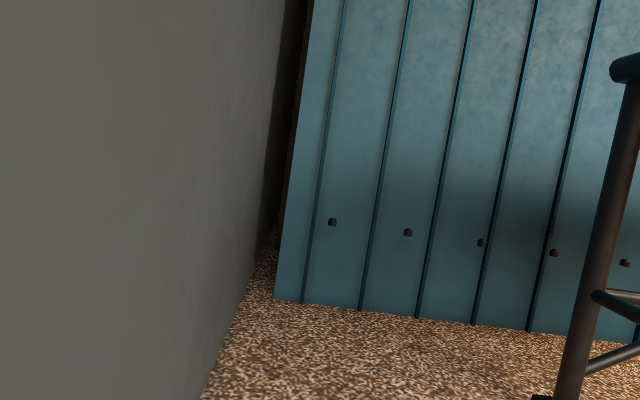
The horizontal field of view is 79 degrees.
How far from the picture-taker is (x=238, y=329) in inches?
46.70

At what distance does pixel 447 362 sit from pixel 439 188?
0.584 m

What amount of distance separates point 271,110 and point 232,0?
894 mm

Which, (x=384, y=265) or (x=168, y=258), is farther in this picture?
(x=384, y=265)

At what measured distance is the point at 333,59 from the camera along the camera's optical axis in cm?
136.4

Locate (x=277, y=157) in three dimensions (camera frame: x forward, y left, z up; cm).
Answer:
(226.8, 24.6, 24.6)

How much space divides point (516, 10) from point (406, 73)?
439mm

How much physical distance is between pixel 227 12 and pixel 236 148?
1.025 feet

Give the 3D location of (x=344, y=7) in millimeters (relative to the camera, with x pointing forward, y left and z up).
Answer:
(1325, -83, 652)

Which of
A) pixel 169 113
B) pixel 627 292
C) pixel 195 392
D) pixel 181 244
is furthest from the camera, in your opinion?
pixel 627 292

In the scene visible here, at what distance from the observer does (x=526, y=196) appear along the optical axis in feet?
4.766

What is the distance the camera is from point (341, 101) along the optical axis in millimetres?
1383

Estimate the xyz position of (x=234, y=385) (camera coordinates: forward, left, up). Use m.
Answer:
(0.912, 0.199, -0.432)

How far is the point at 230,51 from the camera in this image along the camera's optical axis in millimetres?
668

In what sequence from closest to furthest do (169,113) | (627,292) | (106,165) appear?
(106,165) → (169,113) → (627,292)

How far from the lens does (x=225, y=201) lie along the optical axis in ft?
2.693

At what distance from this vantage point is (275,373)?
98.5 cm

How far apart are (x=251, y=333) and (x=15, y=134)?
1.065m

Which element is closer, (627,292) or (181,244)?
(181,244)

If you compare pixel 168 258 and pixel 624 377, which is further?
pixel 624 377

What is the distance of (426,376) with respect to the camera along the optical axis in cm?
107.8

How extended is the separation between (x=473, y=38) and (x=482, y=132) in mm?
329

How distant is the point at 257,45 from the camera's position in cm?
95.0
